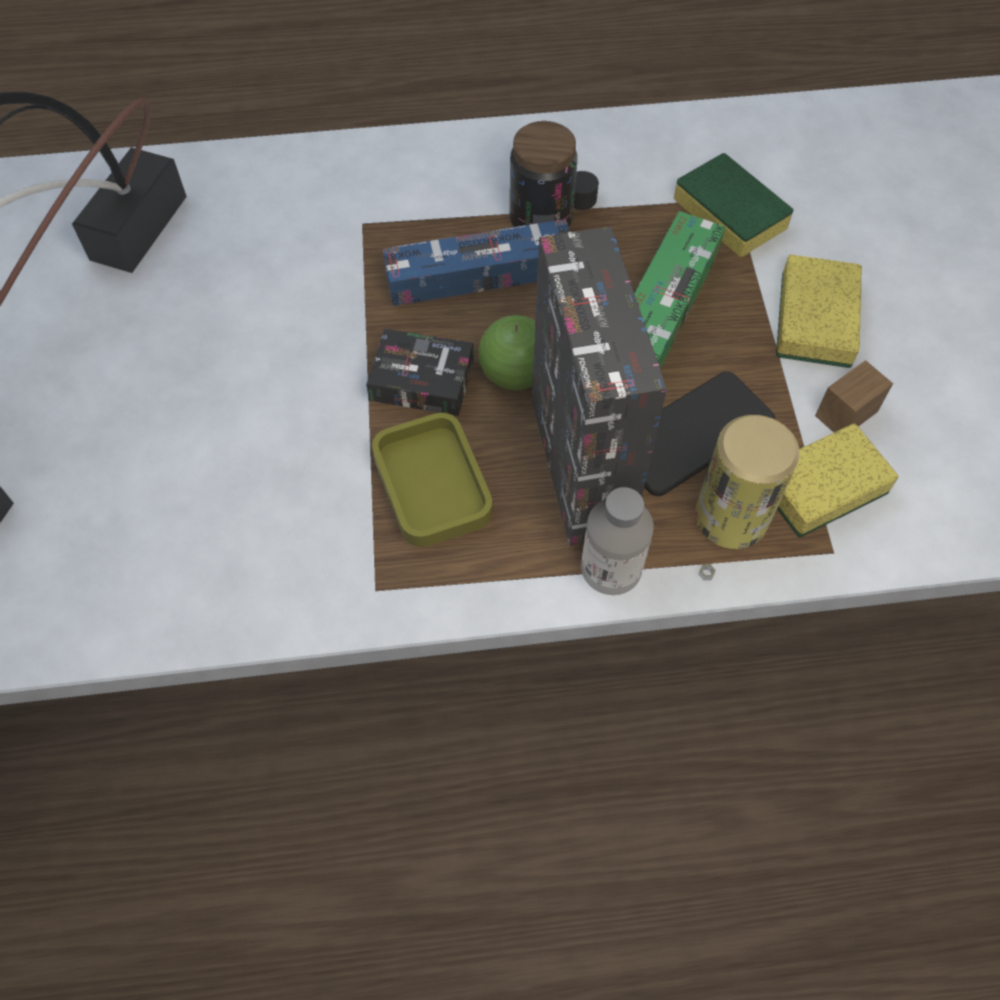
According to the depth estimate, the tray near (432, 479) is 976 mm from the camera.
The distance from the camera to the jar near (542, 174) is 1051 mm.
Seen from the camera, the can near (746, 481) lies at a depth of 843 mm.
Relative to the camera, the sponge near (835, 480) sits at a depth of 944 mm.
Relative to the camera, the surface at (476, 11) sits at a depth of 2555 mm.
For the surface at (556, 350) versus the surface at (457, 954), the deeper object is the surface at (457, 954).
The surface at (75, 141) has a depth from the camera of 2328 mm.
